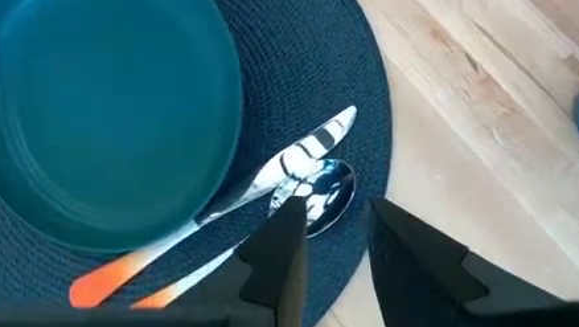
What's the depth of the cutlery @ (x=291, y=182) in this frame? Roughly is fine.
Answer:
That's 276 millimetres.
please estimate depth for the surface at (x=489, y=25)
Roughly is fine.
Answer:
Its depth is about 292 millimetres.
How far is it from the surface at (x=52, y=139) over to the cutlery @ (x=291, y=182)? Roughly is fine.
Answer:
It's about 180 millimetres.
distance camera the surface at (x=52, y=139)
Roughly is fine.
Answer:
314 millimetres, roughly.
I'd like the distance from the camera to the surface at (x=21, y=102). Roughly is fine.
Answer:
314 millimetres, roughly.
